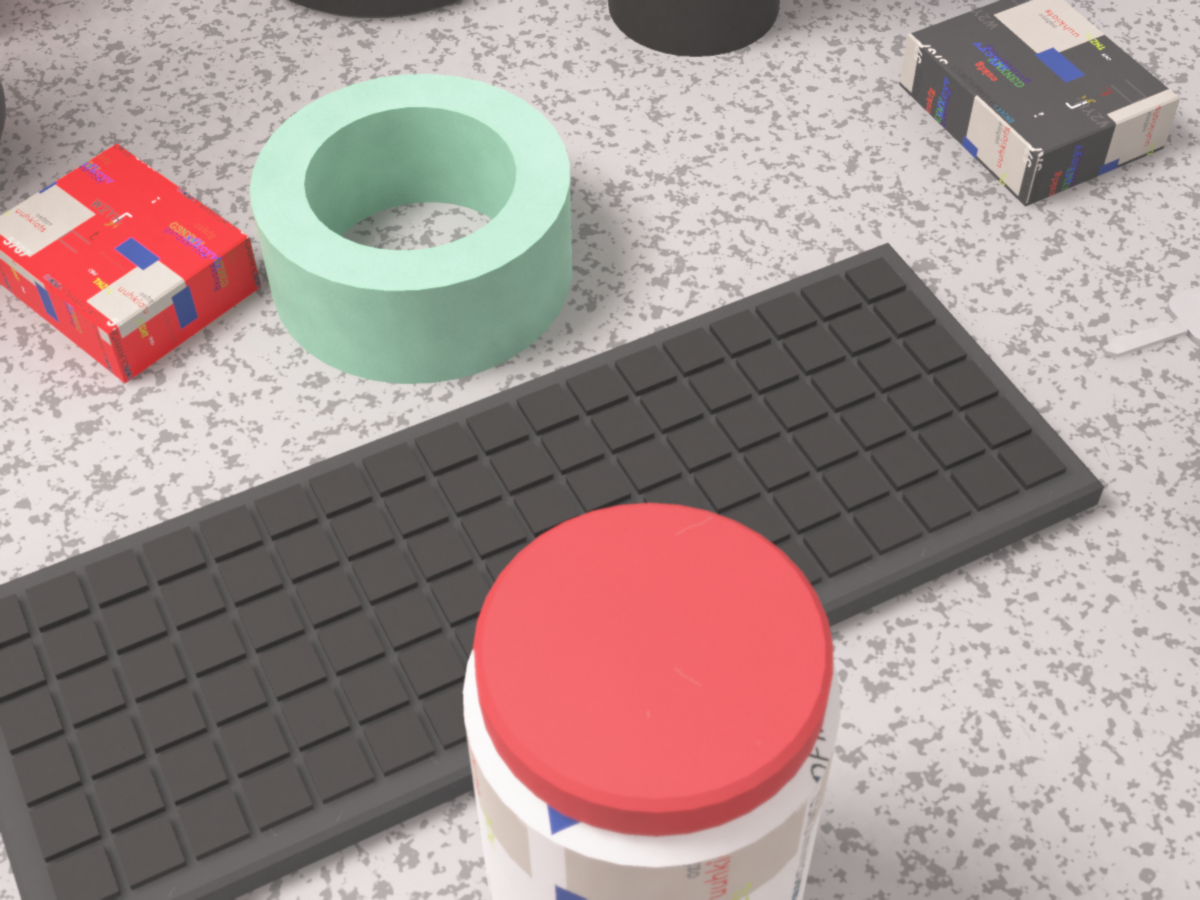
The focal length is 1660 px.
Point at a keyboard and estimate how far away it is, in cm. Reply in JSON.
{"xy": [380, 559], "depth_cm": 52.8}
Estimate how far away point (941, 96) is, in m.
0.673
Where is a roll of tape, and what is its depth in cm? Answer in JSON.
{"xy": [421, 291], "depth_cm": 56.1}
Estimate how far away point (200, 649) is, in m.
0.508
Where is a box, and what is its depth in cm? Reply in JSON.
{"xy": [1037, 94], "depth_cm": 65.2}
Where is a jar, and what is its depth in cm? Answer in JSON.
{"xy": [650, 713], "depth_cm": 34.1}
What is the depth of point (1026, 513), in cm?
54.2
